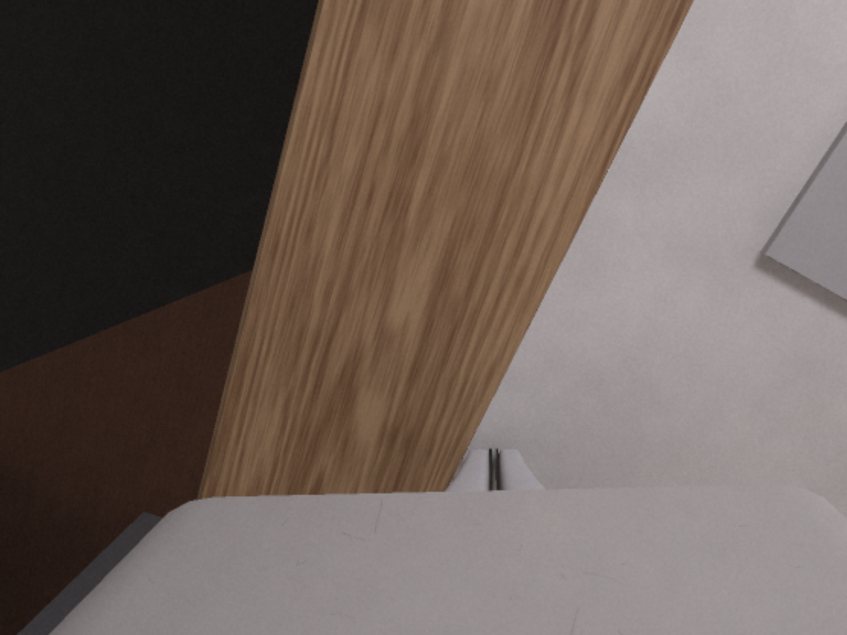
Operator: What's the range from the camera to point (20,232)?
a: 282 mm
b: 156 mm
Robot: a: 282 mm
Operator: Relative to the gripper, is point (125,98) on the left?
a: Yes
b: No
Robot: a: Yes
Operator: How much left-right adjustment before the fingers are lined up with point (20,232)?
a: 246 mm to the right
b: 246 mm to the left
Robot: b: 246 mm to the left
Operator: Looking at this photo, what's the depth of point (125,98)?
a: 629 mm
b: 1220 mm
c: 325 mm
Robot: c: 325 mm
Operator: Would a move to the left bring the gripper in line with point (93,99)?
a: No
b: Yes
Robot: b: Yes
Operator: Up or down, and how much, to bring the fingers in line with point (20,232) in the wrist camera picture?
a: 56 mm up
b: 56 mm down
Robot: a: 56 mm up
